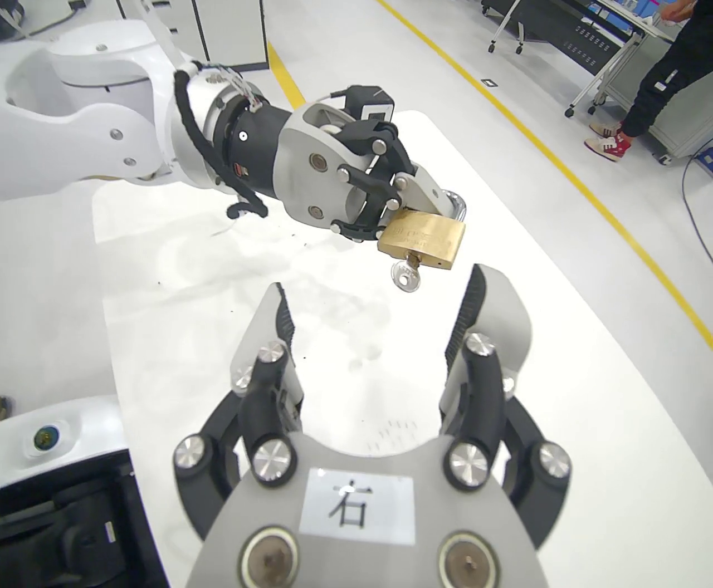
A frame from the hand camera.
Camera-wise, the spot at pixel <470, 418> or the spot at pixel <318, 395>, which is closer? the spot at pixel <470, 418>
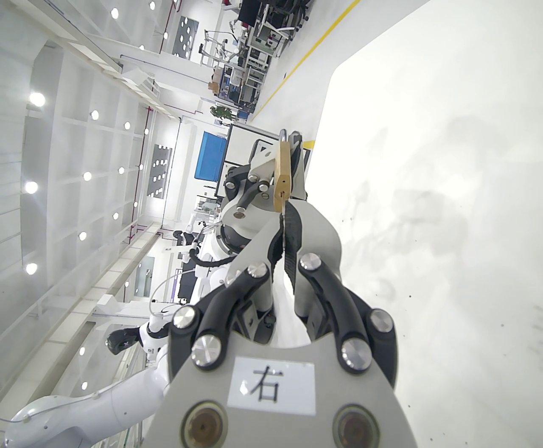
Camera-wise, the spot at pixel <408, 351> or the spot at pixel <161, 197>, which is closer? the spot at pixel <408, 351>
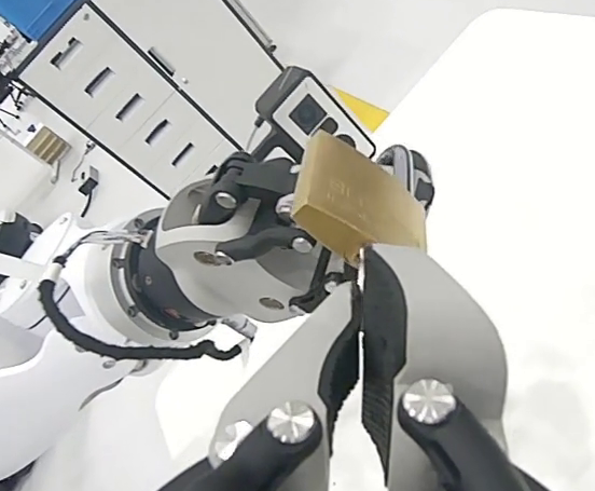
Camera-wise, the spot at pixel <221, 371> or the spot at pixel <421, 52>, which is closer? the spot at pixel <221, 371>
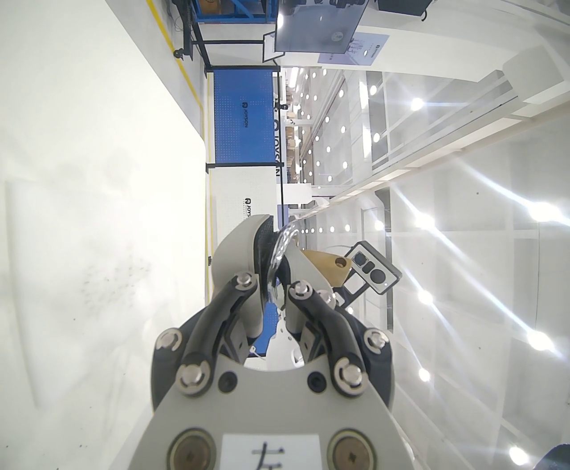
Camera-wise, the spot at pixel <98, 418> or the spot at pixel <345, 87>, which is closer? the spot at pixel <98, 418>
